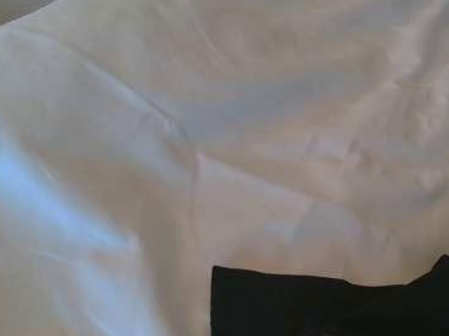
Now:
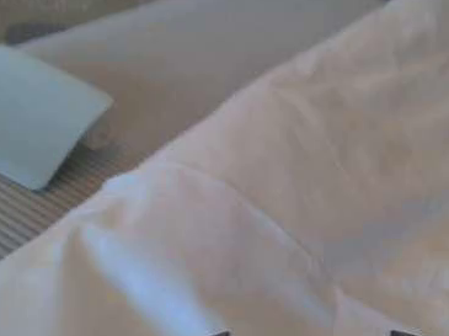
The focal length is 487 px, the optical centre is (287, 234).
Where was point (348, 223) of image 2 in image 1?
[215, 93]
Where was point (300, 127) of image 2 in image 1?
[165, 5]
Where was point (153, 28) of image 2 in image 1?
out of view
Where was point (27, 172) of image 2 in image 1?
out of view
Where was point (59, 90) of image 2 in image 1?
out of view
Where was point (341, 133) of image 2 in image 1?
[213, 14]
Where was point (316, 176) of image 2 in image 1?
[180, 49]
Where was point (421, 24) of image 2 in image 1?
out of view
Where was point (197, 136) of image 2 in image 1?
[42, 10]
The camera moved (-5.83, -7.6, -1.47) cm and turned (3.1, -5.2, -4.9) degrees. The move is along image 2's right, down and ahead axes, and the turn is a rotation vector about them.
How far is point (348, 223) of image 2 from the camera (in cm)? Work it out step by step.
Same point in image 1: (215, 93)
Lens distortion: small
Without the rotation = (215, 93) rotated by (-3.1, 5.2, 4.9) degrees = (271, 119)
Shift in y = 119 - 223 = -104 px
Pixels from centre = 119 - 234 = -115 px
Depth = (focal length * move down - pixels from centre * move ahead) / shift = (487 * (-7.6) - (-115) * (-1.47)) / (-104) = (-3701.2 - 169.05) / (-104) = -3870.25 / (-104) = 37.2 cm
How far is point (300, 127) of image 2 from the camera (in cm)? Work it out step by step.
Same point in image 1: (165, 5)
Lens distortion: small
Without the rotation = (165, 5) rotated by (-3.1, 5.2, 4.9) degrees = (231, 33)
Shift in y = 33 - 127 = -94 px
Pixels from centre = 33 - 234 = -201 px
Depth = (focal length * move down - pixels from centre * move ahead) / shift = (487 * (-7.6) - (-201) * (-1.47)) / (-94) = (-3701.2 - 295.47) / (-94) = -3996.67 / (-94) = 42.5 cm
